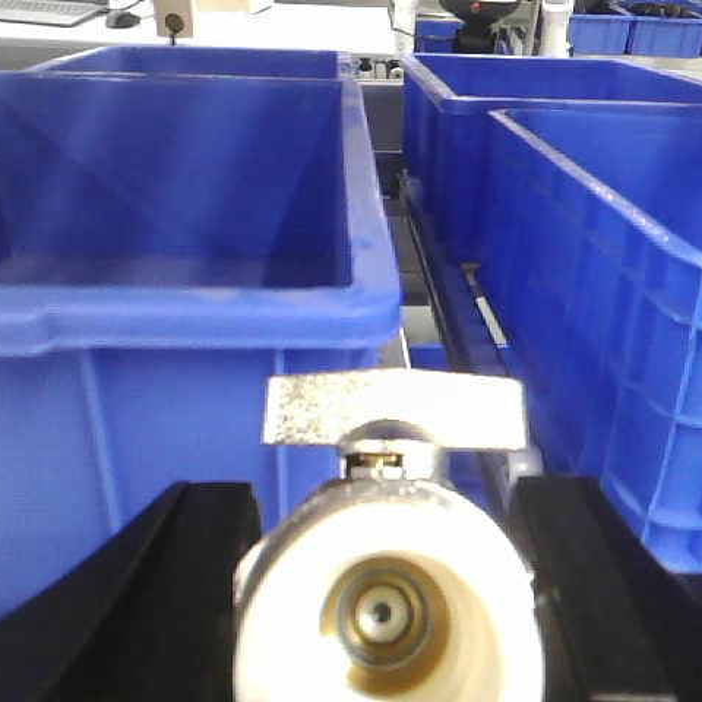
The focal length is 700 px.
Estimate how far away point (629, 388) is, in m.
0.353
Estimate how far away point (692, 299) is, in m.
0.300
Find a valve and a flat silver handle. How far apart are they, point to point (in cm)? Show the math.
Valve: at (385, 616), depth ≈ 8.9 cm
Flat silver handle: at (391, 408), depth ≈ 10.0 cm
Difference across the image ≈ 2.5 cm
Depth difference = 10.0 − 8.9 = 1.1 cm
Straight-line distance = √(difference across the image² + depth difference²) = √(2.5² + 1.1²) = 2.7 cm
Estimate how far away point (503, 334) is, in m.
0.582
